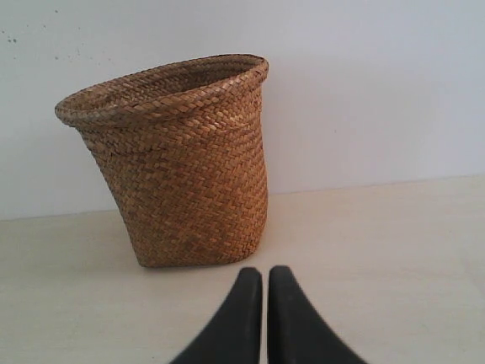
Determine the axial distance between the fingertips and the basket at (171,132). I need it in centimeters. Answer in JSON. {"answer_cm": 33.8}
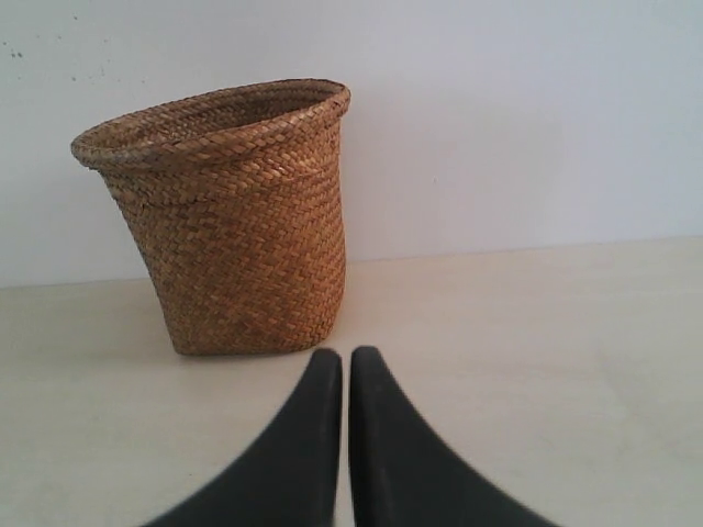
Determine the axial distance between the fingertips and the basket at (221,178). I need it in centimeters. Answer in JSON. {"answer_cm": 33.8}
